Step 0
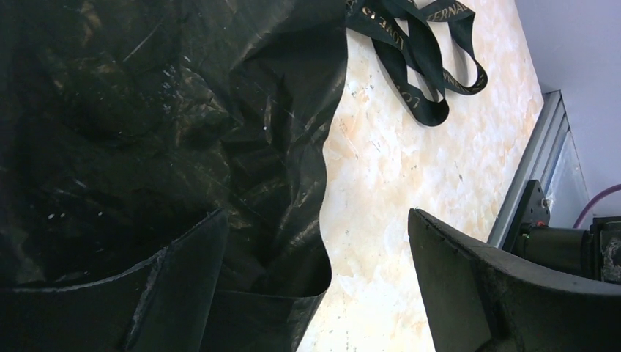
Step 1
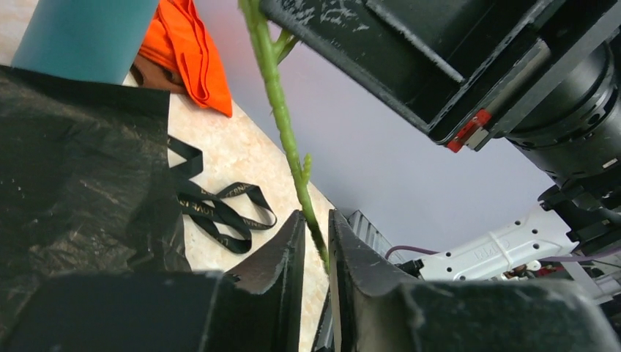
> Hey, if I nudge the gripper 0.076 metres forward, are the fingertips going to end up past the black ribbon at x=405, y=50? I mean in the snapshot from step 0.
No.
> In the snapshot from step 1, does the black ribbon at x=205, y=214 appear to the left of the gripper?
Yes.
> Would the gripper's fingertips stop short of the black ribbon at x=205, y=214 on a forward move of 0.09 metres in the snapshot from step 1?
Yes.
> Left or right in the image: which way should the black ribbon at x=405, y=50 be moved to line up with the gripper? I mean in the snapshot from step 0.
Left.
